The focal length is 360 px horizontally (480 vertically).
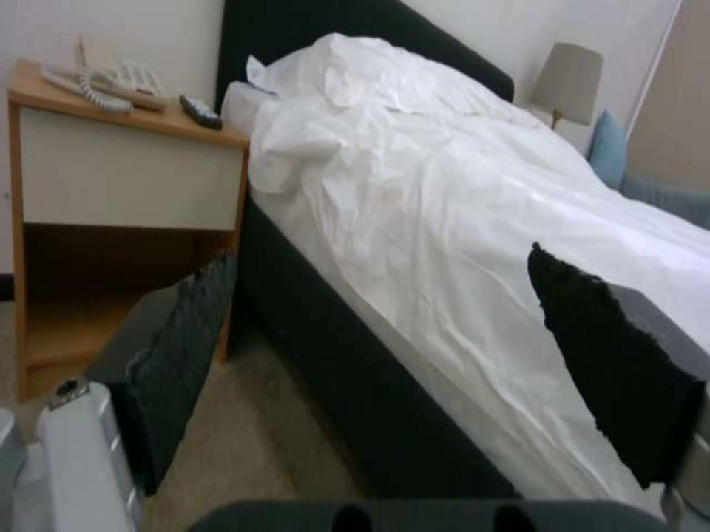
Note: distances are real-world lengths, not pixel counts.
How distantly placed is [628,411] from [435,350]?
1.142 feet

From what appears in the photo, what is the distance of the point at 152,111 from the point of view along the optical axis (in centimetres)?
67.7

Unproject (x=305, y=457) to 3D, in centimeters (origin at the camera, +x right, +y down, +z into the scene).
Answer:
(-10.2, 29.0, 73.7)

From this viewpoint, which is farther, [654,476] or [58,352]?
[58,352]

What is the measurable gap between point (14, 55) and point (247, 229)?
53.3cm

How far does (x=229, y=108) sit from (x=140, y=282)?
0.40m

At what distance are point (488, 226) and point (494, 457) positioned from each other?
7.80 inches

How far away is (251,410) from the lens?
786 millimetres

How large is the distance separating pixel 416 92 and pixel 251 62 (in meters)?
0.44

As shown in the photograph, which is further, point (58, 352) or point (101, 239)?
point (101, 239)

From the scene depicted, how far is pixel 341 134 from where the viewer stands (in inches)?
23.40

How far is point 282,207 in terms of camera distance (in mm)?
646

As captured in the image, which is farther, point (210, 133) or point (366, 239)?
point (210, 133)

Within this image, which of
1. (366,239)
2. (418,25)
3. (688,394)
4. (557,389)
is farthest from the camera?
(418,25)

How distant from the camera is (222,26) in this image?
3.065ft

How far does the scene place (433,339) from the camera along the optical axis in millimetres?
429

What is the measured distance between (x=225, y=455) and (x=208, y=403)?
120mm

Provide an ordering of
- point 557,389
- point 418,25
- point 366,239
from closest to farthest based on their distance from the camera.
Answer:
point 557,389 < point 366,239 < point 418,25

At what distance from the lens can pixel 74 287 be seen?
32.37 inches

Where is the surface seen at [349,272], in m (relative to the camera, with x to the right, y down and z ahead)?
(-0.009, 0.004, 0.501)

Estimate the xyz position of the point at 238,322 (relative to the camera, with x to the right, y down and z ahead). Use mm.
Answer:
(-310, 107, 951)

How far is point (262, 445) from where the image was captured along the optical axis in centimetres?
72.6

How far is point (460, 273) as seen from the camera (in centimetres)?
42.2
